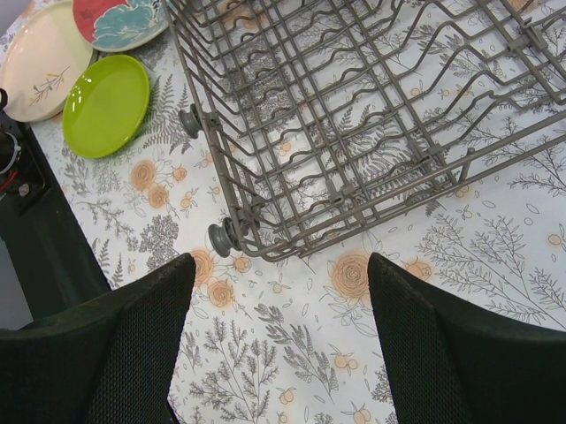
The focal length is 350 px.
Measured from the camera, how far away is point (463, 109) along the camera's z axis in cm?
31.7

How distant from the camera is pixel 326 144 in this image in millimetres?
345

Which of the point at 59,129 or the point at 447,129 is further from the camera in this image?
the point at 59,129

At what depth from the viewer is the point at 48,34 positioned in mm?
563

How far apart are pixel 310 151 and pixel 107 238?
0.918 feet

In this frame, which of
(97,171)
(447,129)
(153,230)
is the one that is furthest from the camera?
(97,171)

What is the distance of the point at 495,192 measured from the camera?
0.970ft

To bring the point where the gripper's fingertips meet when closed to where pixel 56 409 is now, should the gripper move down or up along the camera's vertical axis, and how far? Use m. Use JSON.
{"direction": "down", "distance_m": 0.017}

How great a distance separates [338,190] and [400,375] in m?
0.250

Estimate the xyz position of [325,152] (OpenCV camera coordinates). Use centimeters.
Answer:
(4.3, -6.5, 35.6)

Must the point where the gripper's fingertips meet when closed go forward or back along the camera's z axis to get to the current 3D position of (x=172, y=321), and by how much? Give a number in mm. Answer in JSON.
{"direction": "back", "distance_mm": 29}

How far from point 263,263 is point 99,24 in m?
0.434

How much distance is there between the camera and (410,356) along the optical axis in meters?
0.098

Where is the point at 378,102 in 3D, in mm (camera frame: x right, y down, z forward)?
(96, -114, 347)

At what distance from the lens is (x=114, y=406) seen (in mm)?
80

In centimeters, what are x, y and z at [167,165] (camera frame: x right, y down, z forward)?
(-14.2, -6.2, 42.7)

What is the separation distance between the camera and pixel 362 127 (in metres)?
0.345

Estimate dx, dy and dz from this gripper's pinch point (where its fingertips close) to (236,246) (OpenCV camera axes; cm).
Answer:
(-3.5, 0.5, 12.4)

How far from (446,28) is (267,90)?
189 millimetres

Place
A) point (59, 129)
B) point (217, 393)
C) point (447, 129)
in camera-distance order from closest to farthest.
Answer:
point (447, 129) < point (217, 393) < point (59, 129)

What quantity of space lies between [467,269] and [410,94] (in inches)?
6.84

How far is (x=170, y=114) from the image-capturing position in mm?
443

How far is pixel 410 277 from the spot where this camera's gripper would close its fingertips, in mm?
56

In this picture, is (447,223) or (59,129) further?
(59,129)

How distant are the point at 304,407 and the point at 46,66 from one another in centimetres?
61.7

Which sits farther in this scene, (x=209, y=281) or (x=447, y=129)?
(x=209, y=281)

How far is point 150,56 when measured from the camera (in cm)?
47.8
